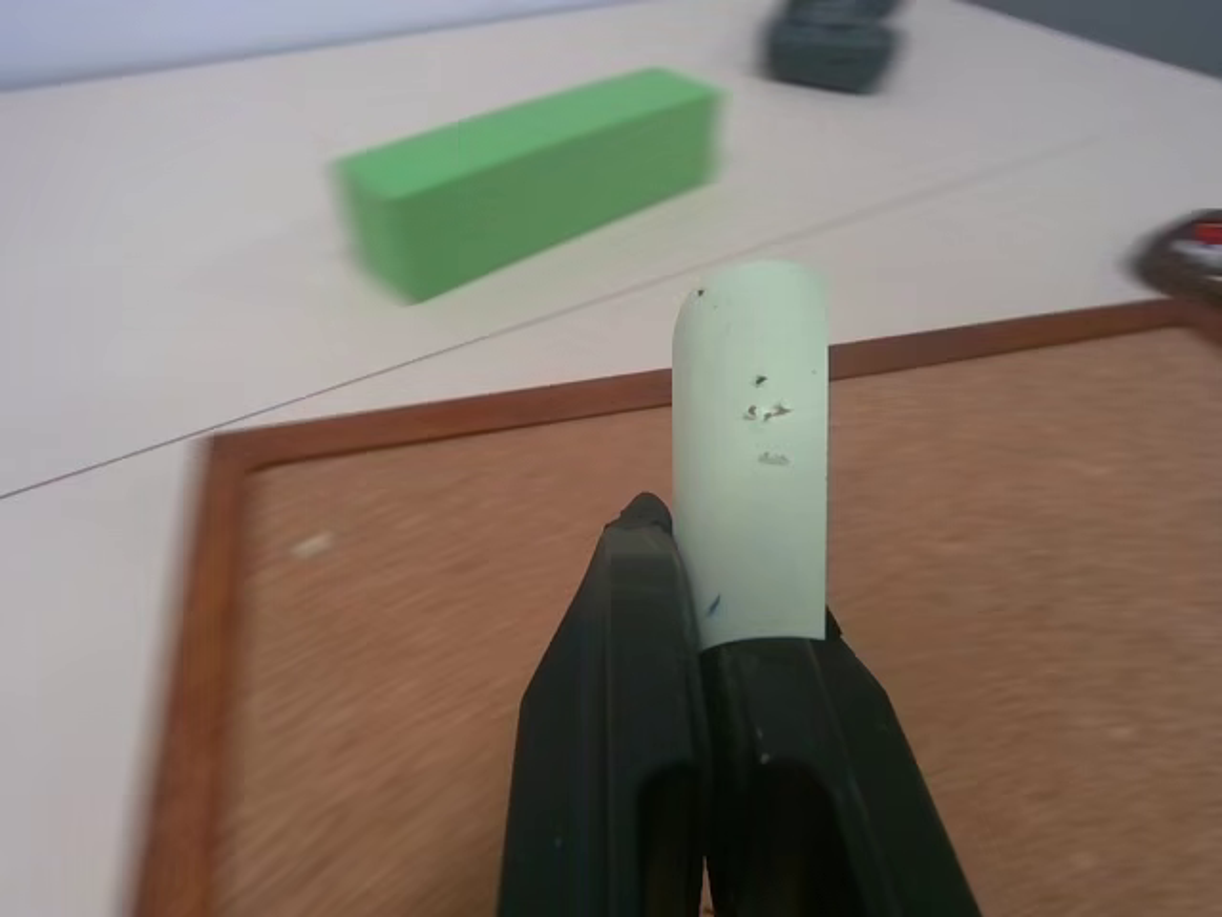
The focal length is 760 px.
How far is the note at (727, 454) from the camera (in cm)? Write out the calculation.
True size ≈ 1.6 cm
Endpoints: (673, 454), (827, 454)
Apparent size = 827 − 673 = 154 px
Distance = focal length × true size ÷ apparent size = 760 × 1.6 ÷ 154 = 7.9 cm
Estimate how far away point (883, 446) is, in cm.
24.8
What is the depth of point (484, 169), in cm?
30.3
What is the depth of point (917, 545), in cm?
21.8
